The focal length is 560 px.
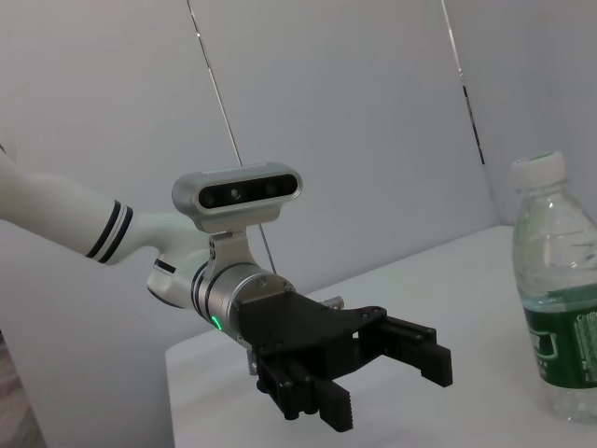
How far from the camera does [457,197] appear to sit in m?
0.968

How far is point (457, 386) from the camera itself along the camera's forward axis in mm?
474

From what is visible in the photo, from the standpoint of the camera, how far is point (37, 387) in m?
0.824

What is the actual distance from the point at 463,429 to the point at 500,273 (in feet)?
1.192

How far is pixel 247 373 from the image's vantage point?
649mm

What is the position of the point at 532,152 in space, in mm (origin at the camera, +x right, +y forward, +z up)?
(338, 848, 108)

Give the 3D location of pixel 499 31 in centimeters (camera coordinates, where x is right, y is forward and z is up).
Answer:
(28.2, 82.7, 28.1)

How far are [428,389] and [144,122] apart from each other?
1.880ft

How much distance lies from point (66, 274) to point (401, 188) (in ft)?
1.761

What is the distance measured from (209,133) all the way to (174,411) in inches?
16.71

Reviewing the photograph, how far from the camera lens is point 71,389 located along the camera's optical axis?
83.6cm

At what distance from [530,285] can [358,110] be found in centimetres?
59.1

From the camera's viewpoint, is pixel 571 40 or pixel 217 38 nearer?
pixel 571 40

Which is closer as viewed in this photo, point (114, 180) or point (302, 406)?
point (302, 406)

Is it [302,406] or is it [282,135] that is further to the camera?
[282,135]

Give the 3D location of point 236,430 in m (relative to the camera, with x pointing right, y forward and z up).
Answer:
(-0.062, 0.520, -0.188)

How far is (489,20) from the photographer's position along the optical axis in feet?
2.759

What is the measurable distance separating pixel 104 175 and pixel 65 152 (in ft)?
0.201

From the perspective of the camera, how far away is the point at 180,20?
0.839 metres

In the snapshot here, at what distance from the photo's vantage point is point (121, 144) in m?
0.834

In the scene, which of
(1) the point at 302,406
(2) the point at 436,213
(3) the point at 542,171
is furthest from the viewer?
(2) the point at 436,213

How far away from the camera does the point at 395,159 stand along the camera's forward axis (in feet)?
3.072

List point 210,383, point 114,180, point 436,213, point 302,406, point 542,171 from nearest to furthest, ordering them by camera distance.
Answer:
1. point 302,406
2. point 542,171
3. point 210,383
4. point 114,180
5. point 436,213
